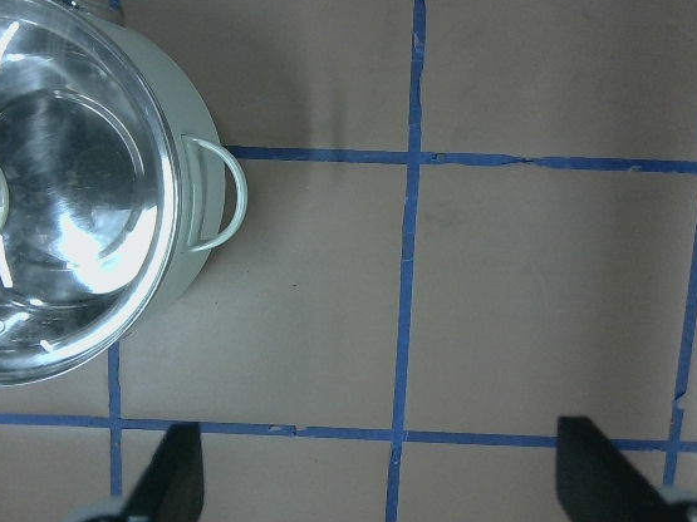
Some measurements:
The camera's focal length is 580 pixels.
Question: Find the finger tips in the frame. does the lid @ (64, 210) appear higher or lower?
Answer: higher

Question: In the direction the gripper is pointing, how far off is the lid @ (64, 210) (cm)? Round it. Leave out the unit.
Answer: 28

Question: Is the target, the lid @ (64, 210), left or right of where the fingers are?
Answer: left

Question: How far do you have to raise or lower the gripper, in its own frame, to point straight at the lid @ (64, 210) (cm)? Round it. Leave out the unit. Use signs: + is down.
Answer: -4

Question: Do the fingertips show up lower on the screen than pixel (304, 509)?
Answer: no

